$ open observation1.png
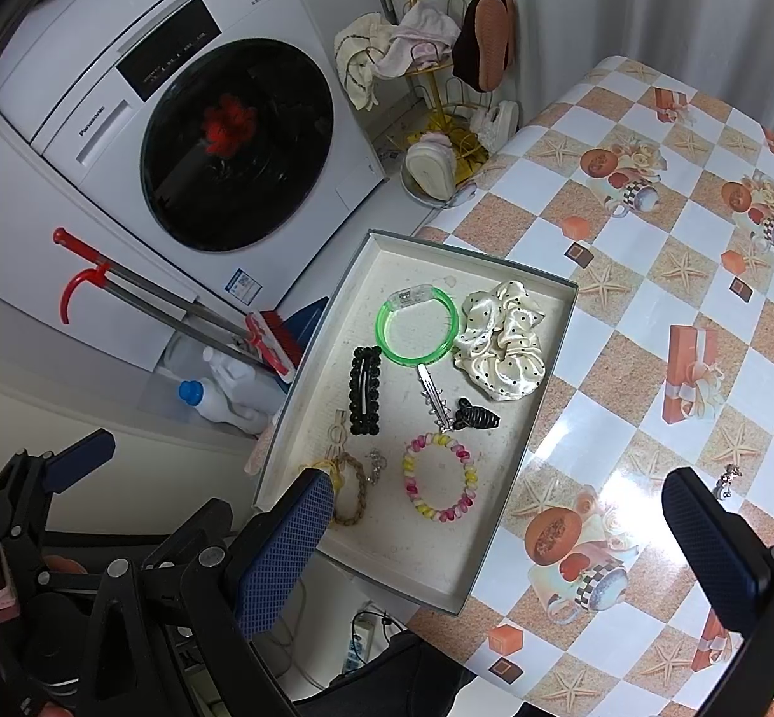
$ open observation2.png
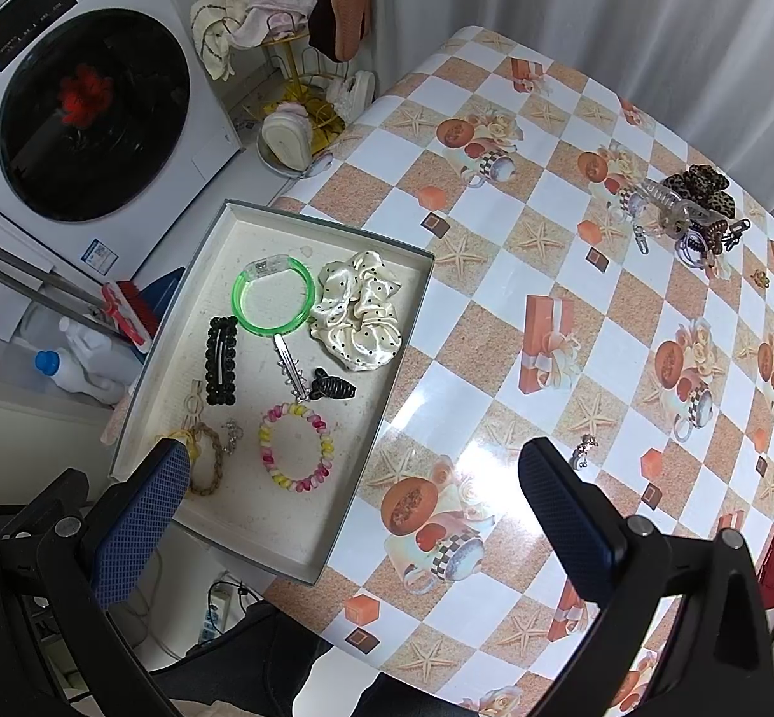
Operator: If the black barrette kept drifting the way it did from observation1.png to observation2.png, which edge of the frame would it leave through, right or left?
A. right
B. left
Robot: B
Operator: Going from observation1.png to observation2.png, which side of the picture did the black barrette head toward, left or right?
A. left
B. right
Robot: A
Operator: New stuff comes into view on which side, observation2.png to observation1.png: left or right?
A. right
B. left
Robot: B
